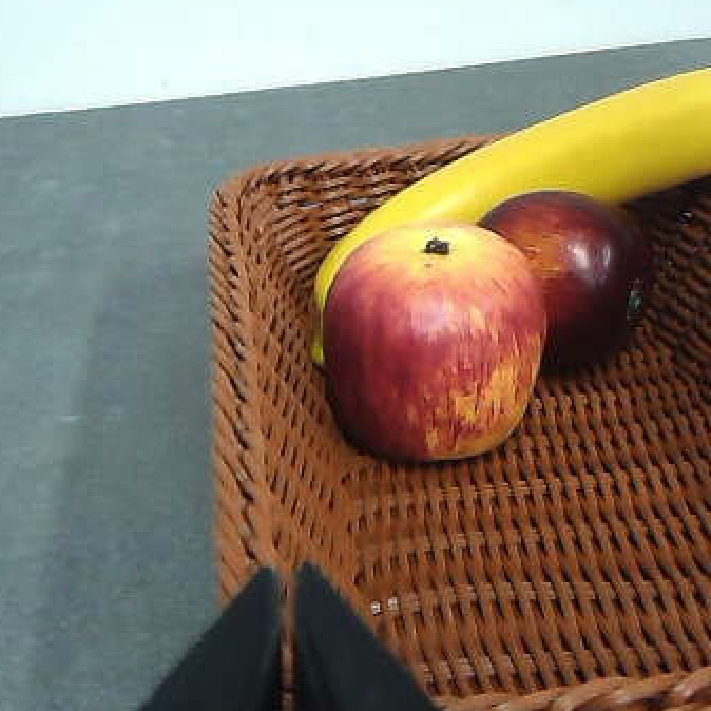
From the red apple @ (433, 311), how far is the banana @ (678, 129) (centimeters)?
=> 13.1 centimeters
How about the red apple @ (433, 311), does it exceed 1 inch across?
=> Yes
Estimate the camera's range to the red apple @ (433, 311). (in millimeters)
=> 274 millimeters
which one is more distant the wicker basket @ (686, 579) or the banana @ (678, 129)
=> The banana
